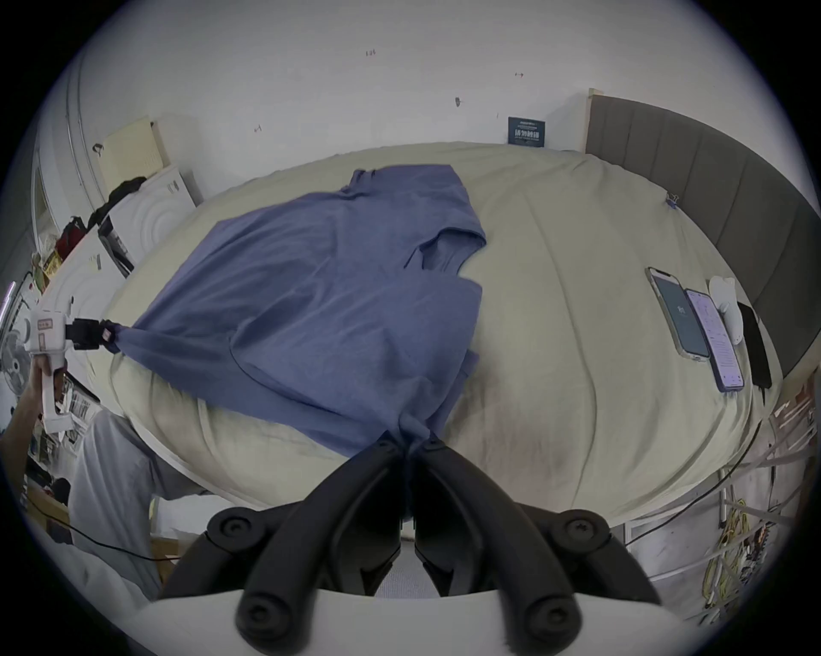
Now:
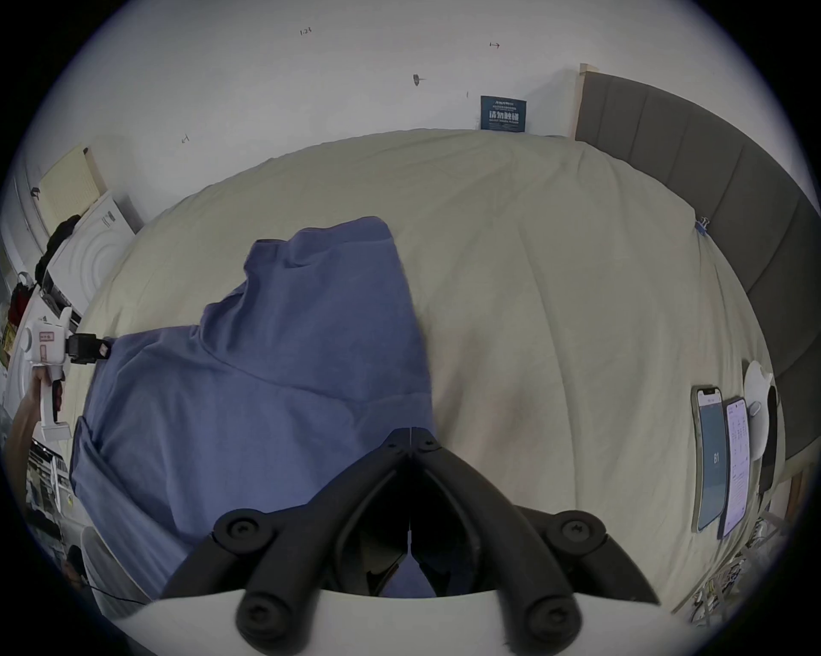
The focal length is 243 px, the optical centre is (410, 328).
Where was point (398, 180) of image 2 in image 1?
[451, 167]
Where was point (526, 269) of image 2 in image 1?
[523, 203]
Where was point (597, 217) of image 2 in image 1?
[575, 190]
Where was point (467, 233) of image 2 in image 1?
[492, 189]
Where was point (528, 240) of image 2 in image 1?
[526, 194]
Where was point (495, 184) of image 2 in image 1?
[511, 172]
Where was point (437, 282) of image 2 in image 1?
[477, 202]
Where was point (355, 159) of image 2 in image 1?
[418, 155]
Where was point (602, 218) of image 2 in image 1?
[579, 191]
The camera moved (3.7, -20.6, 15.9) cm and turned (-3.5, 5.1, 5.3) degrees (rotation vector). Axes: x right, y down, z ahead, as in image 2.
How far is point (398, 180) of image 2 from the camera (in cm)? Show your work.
Same point in image 1: (451, 167)
Lens distortion: too large to triangulate
Depth by eye ≈ 33.2 cm
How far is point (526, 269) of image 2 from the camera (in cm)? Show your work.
Same point in image 1: (523, 203)
Lens distortion: too large to triangulate
Depth by eye ≈ 20.8 cm
